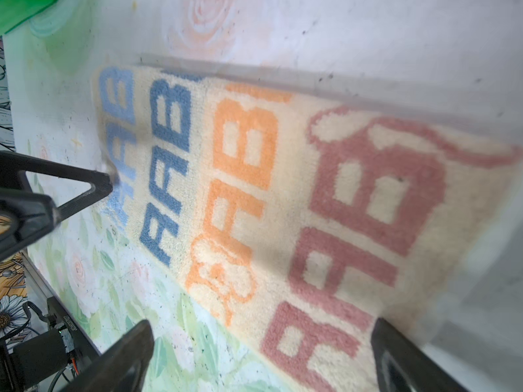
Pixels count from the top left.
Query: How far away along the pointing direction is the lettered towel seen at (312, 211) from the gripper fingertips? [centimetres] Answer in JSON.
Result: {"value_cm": 2.7}
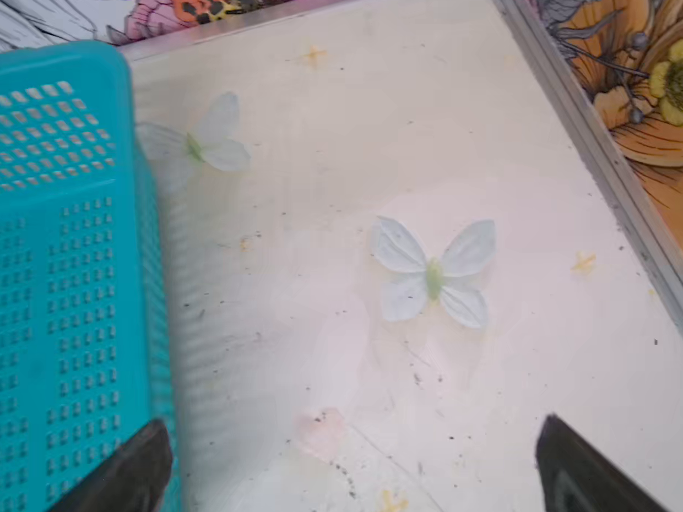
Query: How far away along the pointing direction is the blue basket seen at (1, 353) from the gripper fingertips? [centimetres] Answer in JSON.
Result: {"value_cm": 15.3}
